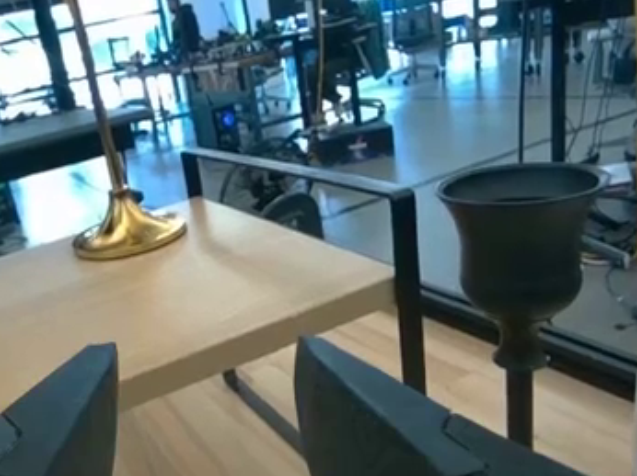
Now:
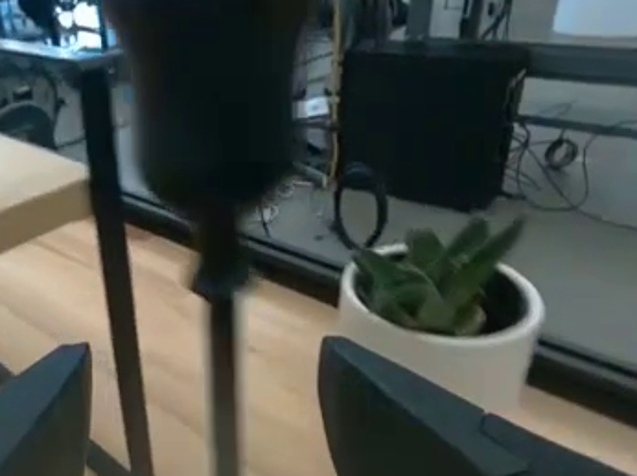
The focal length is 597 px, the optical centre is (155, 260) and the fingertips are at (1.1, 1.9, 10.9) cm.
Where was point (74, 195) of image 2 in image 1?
[383, 289]
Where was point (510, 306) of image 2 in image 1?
out of view
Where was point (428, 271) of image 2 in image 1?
out of view
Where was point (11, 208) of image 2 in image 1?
[337, 298]
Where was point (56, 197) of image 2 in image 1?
[369, 290]
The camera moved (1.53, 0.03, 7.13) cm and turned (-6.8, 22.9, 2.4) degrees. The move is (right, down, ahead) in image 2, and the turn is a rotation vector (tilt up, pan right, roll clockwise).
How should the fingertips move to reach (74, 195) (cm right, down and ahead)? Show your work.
Same point in image 1: (383, 289)
Lens distortion: small
Corrected for the turn = (383, 289) rotated by (6.8, -22.9, -2.4) degrees = (134, 213)
Shift in x = 134 - 74 = 60 px
Pixels from centre = 134 - 155 = -21 px
Depth = (focal length × move right - pixels from centre × move ahead) / shift = (597 × 1.53 - (-21) × 7.13) / 60 = (913.41 - (-149.73)) / 60 = 1063.14 / 60 = 17.7 cm
Right of the camera = (x - centre x) × depth / focal length = (74 - 155) × 17.7 / 597 = -2.4 cm
Down from the camera = (y - centre y) × depth / focal length = (195 - 260) × 17.7 / 597 = -1.9 cm
From the fingertips = (right, down, depth) - fingertips = (-2.4, -1.9, 17.7) - (1.1, 1.9, 10.9) = (-3.5, -3.8, 6.8) cm
Is that point where the fingertips would close? no
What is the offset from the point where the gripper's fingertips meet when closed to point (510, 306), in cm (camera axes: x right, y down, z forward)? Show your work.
Same point in image 1: out of view, so can't triangulate
Estimated depth ≈ 23.1 cm
Right of the camera ≈ 13.9 cm
Down from the camera ≈ 1.8 cm
From the fingertips = (right, down, depth) - fingertips = (13.9, 1.8, 23.1) - (1.1, 1.9, 10.9) = (12.8, -0.1, 12.2) cm
Is that point where the fingertips would close? no
